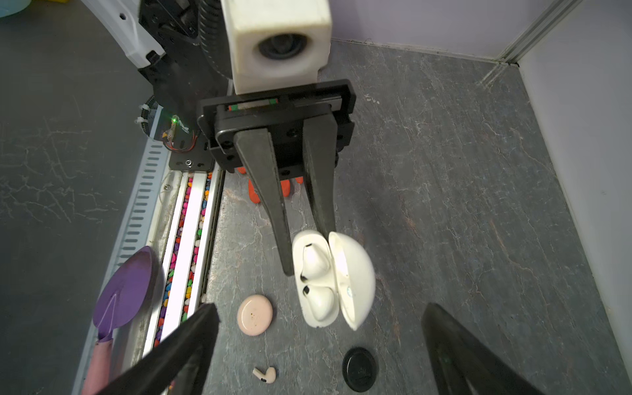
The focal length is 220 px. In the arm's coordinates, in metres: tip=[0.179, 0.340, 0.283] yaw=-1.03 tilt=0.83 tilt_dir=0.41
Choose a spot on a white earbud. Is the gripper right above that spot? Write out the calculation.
White earbud: at (319, 295)
Going straight down, the gripper lands at: (312, 310)
Offset right in the image ≈ 0.003 m
Offset up in the image ≈ 0.007 m
Image right, in the arm's axes = (cos(yaw), sin(yaw)) = (cos(-1.03), sin(-1.03)) = (0.515, -0.857)
Image up, in the arm's axes = (-sin(yaw), cos(yaw)) = (0.857, 0.515)
Move = offset right × image right + offset up × image up = 0.003 × (0.515, -0.857) + 0.007 × (0.857, 0.515) = (0.008, 0.001) m
Goal = tip + move = (0.179, 0.340) + (0.008, 0.001) = (0.187, 0.341) m
Distance to move = √(0.008² + 0.001²) = 0.008 m
Lined up (within 0.02 m)? 0.008 < 0.02, so yes
